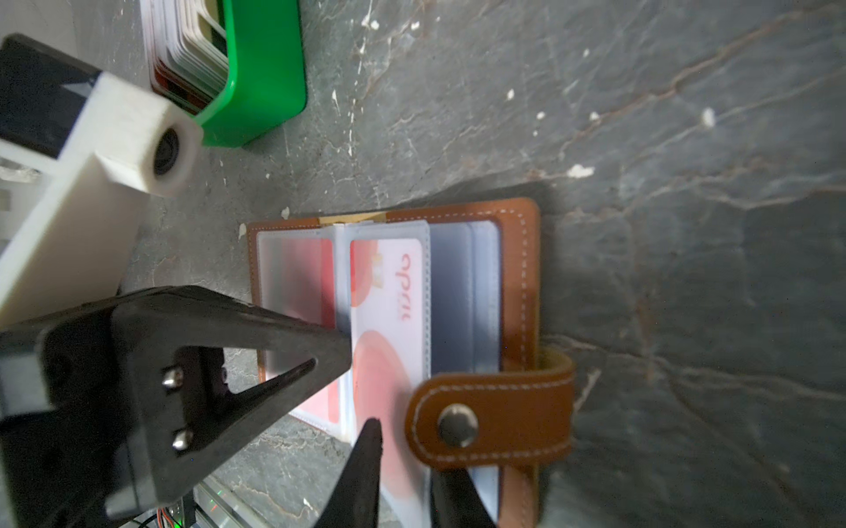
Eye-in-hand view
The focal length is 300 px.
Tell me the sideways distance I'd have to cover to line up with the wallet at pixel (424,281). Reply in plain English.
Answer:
Lining my fingers up with the wallet takes a sideways move of 0.3 inches to the right.
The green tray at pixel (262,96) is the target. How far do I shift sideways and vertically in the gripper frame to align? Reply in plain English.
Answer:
The in-plane displacement from the gripper axis to the green tray at pixel (262,96) amounts to 2.3 inches to the left and 3.6 inches up.
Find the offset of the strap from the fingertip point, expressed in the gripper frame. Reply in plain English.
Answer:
The three-part move needed to put the fingertips on the strap is 1.1 inches to the right, 1.1 inches up and 0.5 inches back.
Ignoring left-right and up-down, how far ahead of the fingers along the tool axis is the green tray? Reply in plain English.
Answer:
The approach depth from the fingertips to the green tray is about 3.3 inches.
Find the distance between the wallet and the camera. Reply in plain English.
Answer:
The z-distance from the camera to the wallet is 3.7 inches.
